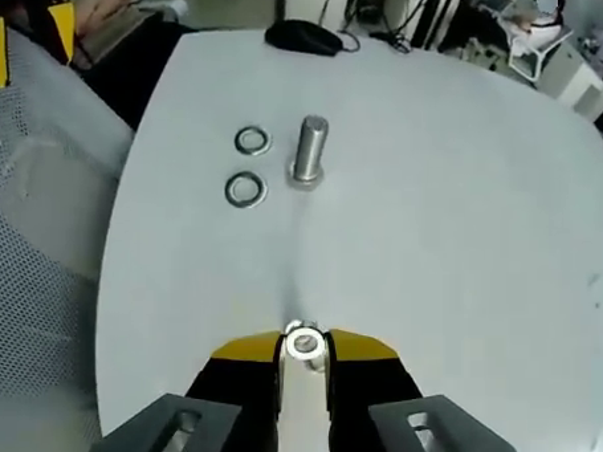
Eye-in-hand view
(1) Tell me the distance from the viewpoint to point (351,261).
Solution: Around 21.8 centimetres
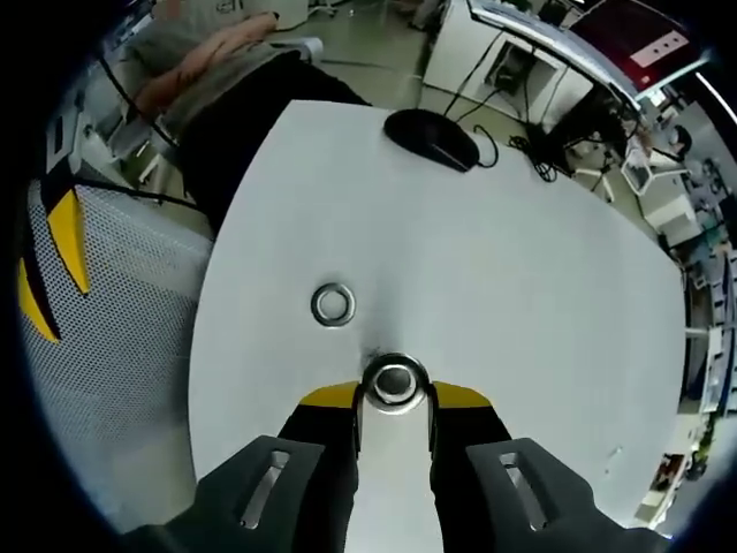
(2) Tell me the distance from the viewpoint to point (503,175).
Solution: Around 25.9 centimetres
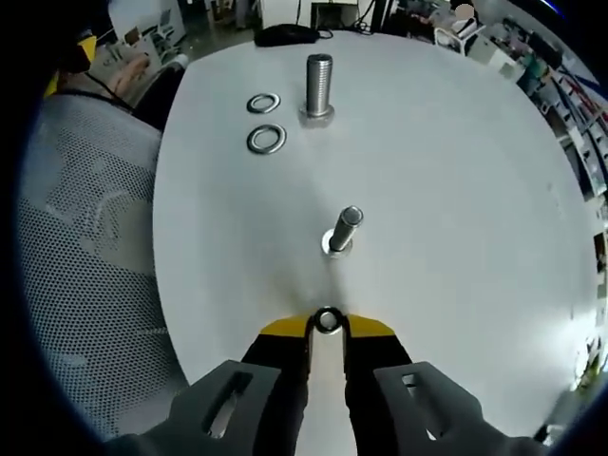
(3) Tell me the distance from the viewpoint to point (247,319).
Solution: Around 12.1 centimetres
